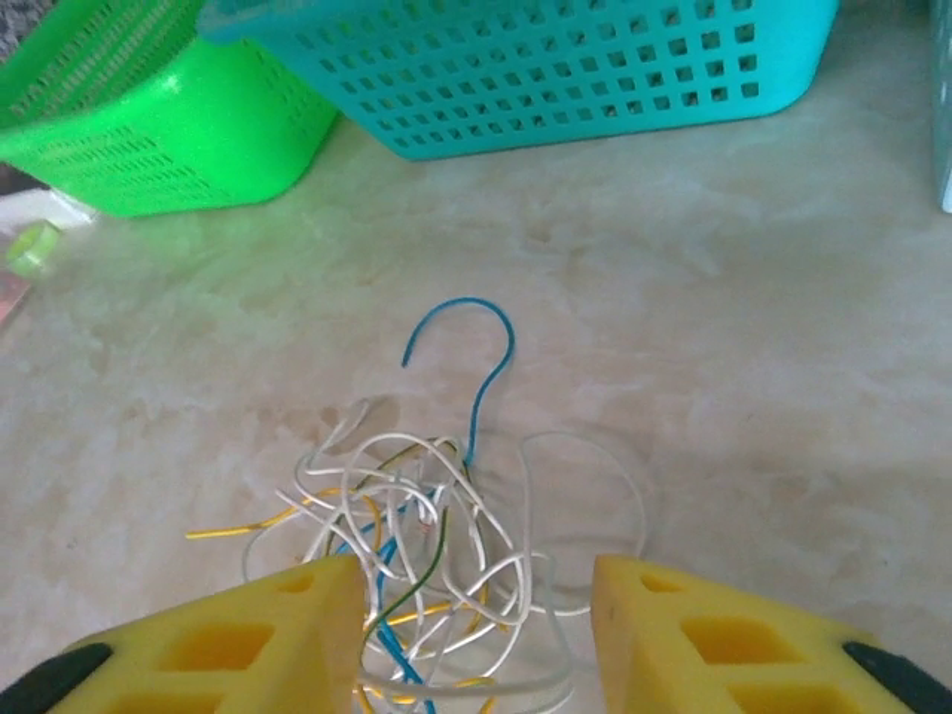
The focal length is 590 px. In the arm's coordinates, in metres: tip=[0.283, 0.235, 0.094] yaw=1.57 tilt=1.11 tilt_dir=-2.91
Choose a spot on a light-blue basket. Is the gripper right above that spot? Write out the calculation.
Light-blue basket: at (444, 78)
Where the gripper would land: (611, 658)
Gap right in the image ≈ -0.025 m
Gap up in the image ≈ 0.206 m
Image right, in the arm's axes = (cos(yaw), sin(yaw)) = (cos(1.57), sin(1.57)) = (0.001, 1.000)
Image up, in the arm's axes = (-sin(yaw), cos(yaw)) = (-1.000, 0.001)
Move = gap right × image right + gap up × image up = -0.025 × (0.001, 1.000) + 0.206 × (-1.000, 0.001) = (-0.206, -0.025) m
Target = tip + move = (0.283, 0.235) + (-0.206, -0.025) = (0.077, 0.210) m
Length of the move = √((-0.206)² + (-0.025)²) = 0.208 m
Lined up (within 0.02 m)? 0.208 ≥ 0.02, so no
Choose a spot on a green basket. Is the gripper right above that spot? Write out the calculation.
Green basket: at (140, 118)
Where the gripper would land: (611, 658)
Gap right in the image ≈ -0.163 m
Gap up in the image ≈ 0.220 m
Image right, in the arm's axes = (cos(yaw), sin(yaw)) = (cos(1.57), sin(1.57)) = (0.001, 1.000)
Image up, in the arm's axes = (-sin(yaw), cos(yaw)) = (-1.000, 0.001)
Move = gap right × image right + gap up × image up = -0.163 × (0.001, 1.000) + 0.220 × (-1.000, 0.001) = (-0.220, -0.163) m
Target = tip + move = (0.283, 0.235) + (-0.220, -0.163) = (0.063, 0.072) m
Length of the move = √((-0.220)² + (-0.163)²) = 0.274 m
Lined up (within 0.02 m)? 0.274 ≥ 0.02, so no
